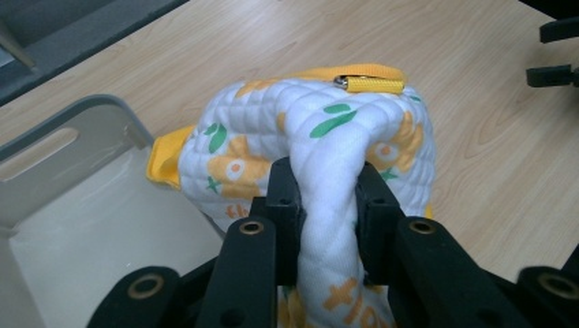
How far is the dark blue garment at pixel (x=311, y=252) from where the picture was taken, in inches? no dark blue garment visible
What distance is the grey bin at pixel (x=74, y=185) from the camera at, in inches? 13.3
